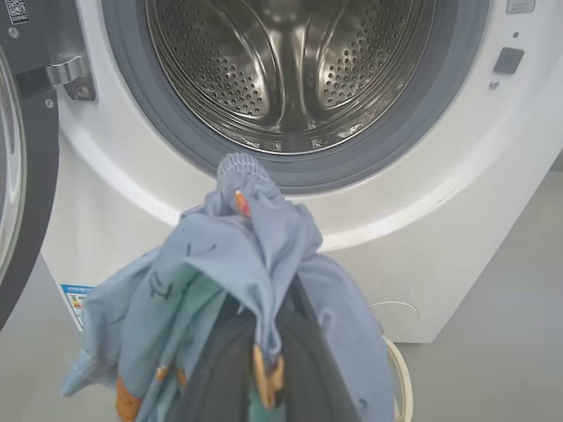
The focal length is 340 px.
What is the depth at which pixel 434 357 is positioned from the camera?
56.6 cm

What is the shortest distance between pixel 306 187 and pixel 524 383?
49.0 cm

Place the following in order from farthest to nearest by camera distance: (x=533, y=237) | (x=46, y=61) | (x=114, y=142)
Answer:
1. (x=533, y=237)
2. (x=114, y=142)
3. (x=46, y=61)

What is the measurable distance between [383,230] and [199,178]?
0.223m

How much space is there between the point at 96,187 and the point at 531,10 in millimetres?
437

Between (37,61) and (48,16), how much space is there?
0.035 meters

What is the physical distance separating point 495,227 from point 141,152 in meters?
0.415

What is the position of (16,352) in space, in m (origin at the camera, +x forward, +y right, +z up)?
(0.494, -0.391, -0.210)

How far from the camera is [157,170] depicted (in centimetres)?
36.6

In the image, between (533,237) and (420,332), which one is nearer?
(420,332)

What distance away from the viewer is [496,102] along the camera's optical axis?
33.7cm

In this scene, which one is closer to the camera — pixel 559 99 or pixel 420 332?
pixel 559 99

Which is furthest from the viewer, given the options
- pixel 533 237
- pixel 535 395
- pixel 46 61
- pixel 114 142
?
pixel 533 237

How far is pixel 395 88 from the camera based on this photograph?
352 mm

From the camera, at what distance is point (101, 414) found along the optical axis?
44.3 centimetres

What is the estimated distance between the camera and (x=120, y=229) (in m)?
0.392

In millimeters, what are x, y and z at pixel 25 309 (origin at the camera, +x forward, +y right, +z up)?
(549, -418, -162)

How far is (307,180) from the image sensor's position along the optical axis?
0.385m

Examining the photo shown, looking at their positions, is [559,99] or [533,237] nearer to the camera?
[559,99]

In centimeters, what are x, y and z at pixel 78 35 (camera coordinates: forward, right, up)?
(27.3, -16.5, 14.3)

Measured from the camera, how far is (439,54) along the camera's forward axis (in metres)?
0.312

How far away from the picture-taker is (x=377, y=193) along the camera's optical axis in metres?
0.398
